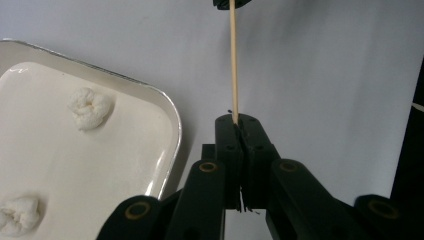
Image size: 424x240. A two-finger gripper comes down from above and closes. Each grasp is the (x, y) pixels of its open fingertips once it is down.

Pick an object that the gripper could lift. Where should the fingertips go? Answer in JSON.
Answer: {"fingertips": [[73, 88], [113, 131]]}

